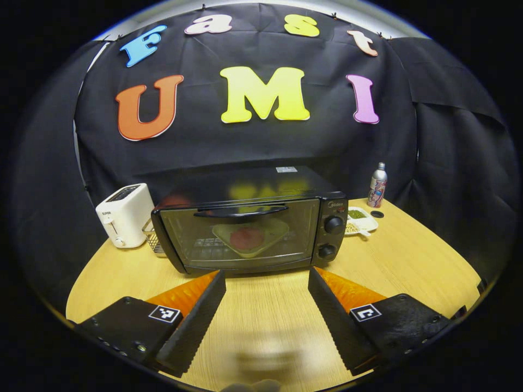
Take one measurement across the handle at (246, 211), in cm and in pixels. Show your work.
Physical span ~ 13.0 cm
Endpoints: (193, 214), (285, 209)
Span in the image = sqrt((285 - 193)**2 + (214 - 209)**2) = 92 px
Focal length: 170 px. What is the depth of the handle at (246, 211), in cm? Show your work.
Distance from the camera = focal length * physical span / span in the image = 170 * 13.0 / 92 = 24.0 cm
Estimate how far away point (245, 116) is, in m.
0.523
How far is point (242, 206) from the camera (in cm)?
23.7
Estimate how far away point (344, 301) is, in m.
0.084
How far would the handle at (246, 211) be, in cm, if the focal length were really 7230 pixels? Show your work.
Distance from the camera = focal length * physical span / span in the image = 7230 * 13.0 / 92 = 1021.6 cm
